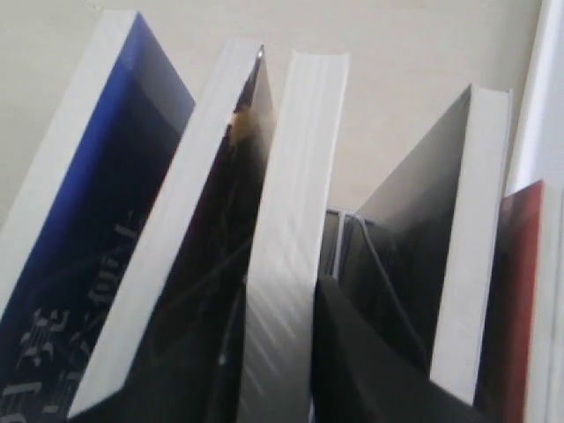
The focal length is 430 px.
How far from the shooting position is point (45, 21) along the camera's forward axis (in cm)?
40.2

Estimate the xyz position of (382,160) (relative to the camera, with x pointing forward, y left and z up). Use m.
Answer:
(0.340, -0.079, 0.025)

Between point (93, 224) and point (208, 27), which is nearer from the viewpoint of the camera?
point (93, 224)

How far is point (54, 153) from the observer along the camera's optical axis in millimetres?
126

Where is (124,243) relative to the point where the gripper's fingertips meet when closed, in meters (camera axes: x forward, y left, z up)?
(0.046, 0.059, 0.013)

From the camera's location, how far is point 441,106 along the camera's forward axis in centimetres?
35.0

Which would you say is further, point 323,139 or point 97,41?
point 97,41

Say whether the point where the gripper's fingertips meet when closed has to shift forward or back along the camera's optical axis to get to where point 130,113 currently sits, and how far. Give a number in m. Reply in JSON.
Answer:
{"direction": "forward", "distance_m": 0.030}

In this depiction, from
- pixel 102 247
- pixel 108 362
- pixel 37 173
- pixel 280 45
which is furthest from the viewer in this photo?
pixel 280 45

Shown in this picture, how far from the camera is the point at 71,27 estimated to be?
0.398 metres

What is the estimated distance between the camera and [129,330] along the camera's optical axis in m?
0.099

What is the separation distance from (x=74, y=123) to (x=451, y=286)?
0.113 metres

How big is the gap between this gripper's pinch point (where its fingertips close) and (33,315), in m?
0.070

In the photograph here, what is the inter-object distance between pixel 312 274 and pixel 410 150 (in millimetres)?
264

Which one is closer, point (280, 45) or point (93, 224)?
point (93, 224)

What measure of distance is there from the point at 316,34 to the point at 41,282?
31.6 centimetres

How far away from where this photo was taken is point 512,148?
13.09 inches

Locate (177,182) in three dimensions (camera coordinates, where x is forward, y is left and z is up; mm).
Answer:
(112, 27, 3)

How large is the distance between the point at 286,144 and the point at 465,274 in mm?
54

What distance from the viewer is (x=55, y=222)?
0.412 ft

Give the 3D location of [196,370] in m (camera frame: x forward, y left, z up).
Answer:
(0.068, 0.013, -0.028)

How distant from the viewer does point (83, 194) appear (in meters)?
0.135

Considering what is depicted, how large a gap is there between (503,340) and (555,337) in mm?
14

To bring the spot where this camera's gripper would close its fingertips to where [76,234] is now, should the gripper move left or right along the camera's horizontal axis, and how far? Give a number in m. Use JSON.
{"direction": "left", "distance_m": 0.063}

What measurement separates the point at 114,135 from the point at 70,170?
0.84 inches

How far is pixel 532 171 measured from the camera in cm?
32.6

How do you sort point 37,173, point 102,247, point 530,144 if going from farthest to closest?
point 530,144
point 102,247
point 37,173
